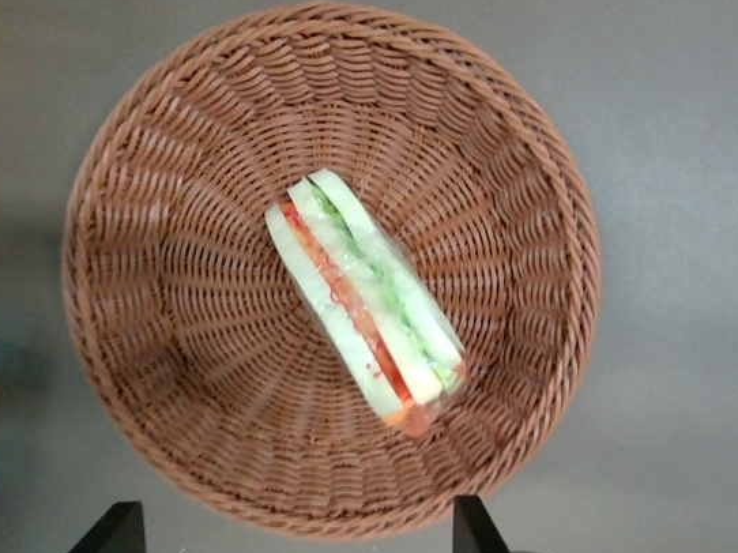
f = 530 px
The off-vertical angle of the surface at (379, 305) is 48 deg.
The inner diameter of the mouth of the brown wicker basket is 27.2 cm.
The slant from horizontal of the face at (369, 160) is 5 deg.
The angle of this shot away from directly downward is 7 deg.
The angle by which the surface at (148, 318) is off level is 61 deg.
